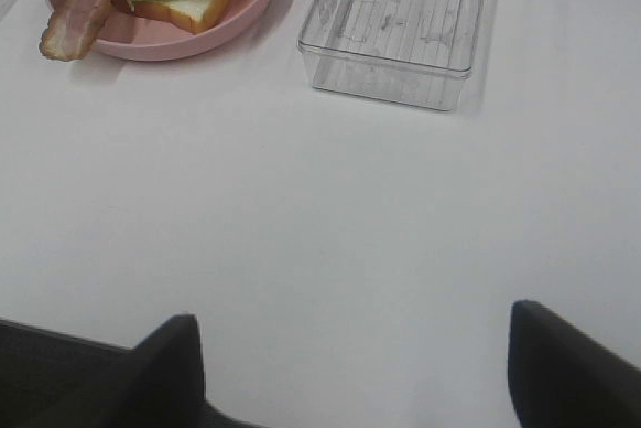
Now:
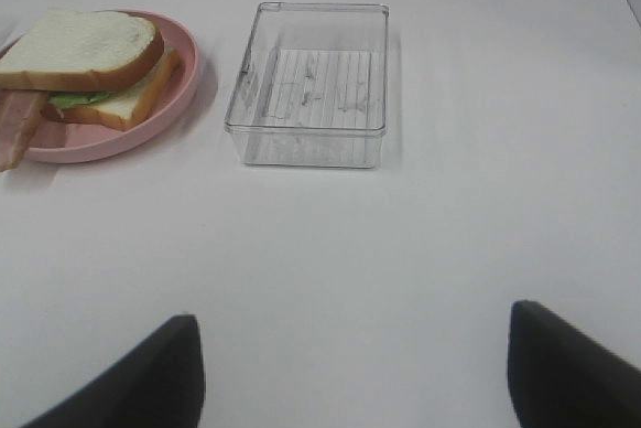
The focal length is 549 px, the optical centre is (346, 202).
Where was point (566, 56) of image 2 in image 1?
out of view
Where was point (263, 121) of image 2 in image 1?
[337, 43]
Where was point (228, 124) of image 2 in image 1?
[301, 42]
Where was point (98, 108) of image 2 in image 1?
[169, 5]
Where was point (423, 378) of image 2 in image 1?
[467, 345]
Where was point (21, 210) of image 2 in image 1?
[85, 103]
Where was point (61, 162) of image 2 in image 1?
[127, 58]
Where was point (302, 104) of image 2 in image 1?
[381, 28]
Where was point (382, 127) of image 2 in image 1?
[467, 69]
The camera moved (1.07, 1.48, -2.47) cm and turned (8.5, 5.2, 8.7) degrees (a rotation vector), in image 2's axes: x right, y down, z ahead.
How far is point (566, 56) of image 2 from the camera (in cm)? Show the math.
Same point in image 1: out of view, so can't triangulate
Depth ≈ 57.7 cm
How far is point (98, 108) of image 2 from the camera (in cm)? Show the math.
Same point in image 1: (169, 5)
Lens distortion: small
Without the rotation = (169, 5) rotated by (-8.5, -5.2, -8.7) degrees = (98, 120)
Parallax in y = 120 - 108 = 12 px
Pixels from centre = 120 - 202 = -82 px
Depth = (focal length * move down - pixels from centre * move ahead) / parallax = (549 * 1.48 - (-82) * (-2.47)) / 12 = (812.52 - 202.54) / 12 = 609.98 / 12 = 50.8 cm
